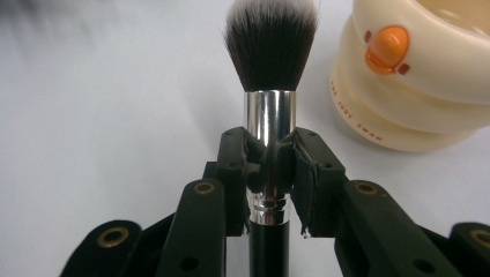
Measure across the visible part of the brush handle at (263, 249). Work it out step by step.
Real size ≈ 1.4 cm
Opposite edges: (250, 249), (288, 249)
Size in the image = 288 - 250 = 38 px
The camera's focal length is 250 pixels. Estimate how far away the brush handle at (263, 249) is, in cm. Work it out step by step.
Distance = focal length · real size / size in the image = 250 · 1.4 / 38 = 9.2 cm
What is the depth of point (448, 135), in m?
0.148
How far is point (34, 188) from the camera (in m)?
0.203
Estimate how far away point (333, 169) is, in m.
0.074
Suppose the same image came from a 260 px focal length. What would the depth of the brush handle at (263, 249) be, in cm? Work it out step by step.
Distance = focal length · real size / size in the image = 260 · 1.4 / 38 = 9.6 cm
